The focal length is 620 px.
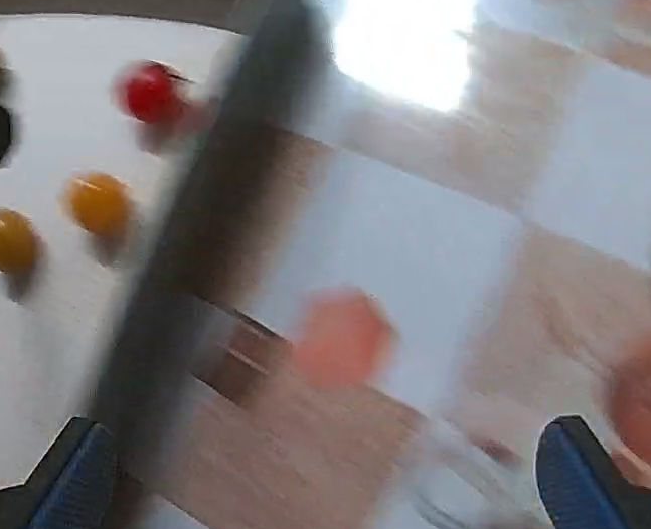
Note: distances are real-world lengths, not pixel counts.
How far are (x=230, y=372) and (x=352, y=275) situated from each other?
1.93 inches

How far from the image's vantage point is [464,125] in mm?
192

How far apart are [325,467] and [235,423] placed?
0.03 m

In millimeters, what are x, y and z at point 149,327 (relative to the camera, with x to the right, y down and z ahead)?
(-55, 19, 186)

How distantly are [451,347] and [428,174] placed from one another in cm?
5.5

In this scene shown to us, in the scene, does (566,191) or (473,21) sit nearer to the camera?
(566,191)

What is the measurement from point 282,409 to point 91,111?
0.14m

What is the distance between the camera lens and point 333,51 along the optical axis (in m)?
0.21

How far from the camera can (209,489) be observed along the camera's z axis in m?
0.18

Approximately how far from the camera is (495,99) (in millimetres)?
192

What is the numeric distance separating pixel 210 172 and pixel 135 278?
0.143ft

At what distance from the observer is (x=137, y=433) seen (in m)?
0.20

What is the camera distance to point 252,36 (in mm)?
188

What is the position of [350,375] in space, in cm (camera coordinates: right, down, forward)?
(0.7, 3.3, 18.1)

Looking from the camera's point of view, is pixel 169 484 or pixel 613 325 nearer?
pixel 613 325

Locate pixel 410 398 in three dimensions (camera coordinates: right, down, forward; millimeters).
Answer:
(24, 39, 175)

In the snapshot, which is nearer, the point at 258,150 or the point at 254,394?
the point at 254,394

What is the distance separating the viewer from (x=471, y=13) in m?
0.20

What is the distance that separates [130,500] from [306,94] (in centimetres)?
15.2

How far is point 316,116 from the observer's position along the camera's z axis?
0.21 meters

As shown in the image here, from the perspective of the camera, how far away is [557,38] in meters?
0.19
